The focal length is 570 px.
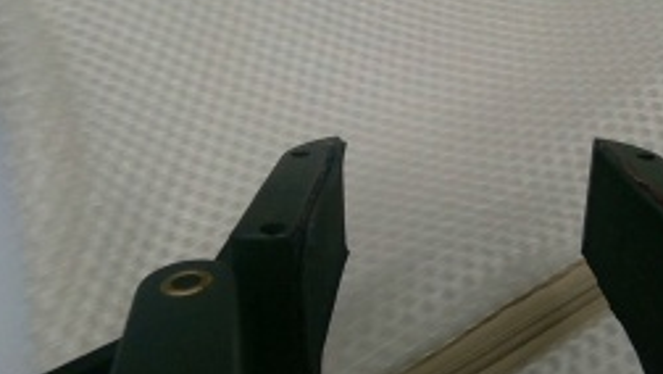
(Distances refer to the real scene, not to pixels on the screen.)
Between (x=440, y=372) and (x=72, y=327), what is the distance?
0.240 feet

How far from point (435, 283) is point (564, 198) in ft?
0.120

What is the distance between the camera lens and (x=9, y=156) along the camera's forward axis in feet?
0.546

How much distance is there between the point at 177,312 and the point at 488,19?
14.2cm

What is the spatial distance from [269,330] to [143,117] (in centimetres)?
10.7

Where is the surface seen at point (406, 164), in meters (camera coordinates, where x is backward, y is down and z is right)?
(-0.154, -0.006, 0.021)

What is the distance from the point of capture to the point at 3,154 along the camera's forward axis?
0.175 m

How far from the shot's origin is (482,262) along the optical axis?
0.433ft

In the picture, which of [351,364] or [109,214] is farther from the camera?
[109,214]

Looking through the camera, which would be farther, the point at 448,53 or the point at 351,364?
the point at 448,53

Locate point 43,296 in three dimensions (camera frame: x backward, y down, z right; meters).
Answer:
(-0.132, 0.023, -0.060)

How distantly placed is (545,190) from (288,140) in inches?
2.80

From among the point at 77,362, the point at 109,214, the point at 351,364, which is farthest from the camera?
the point at 109,214

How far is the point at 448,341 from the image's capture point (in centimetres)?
10.6

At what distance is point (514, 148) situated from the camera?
5.93 inches

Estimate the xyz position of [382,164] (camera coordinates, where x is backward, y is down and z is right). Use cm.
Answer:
(-15.5, -0.6, 1.4)

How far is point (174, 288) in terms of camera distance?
2.88 inches

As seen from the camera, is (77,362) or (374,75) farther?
(374,75)

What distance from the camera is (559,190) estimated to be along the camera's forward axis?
132 mm

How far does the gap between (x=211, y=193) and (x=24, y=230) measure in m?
0.047

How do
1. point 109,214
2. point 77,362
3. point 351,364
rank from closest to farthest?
point 77,362
point 351,364
point 109,214

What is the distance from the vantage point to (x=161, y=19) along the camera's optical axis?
18.0 cm

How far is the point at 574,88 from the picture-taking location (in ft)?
0.513
